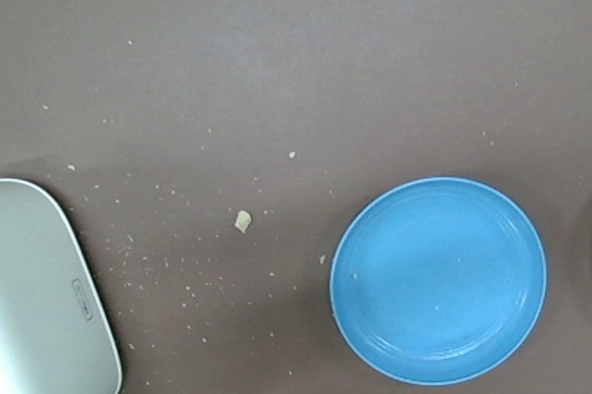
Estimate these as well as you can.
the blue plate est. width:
19.8cm.
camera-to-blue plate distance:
53.7cm.
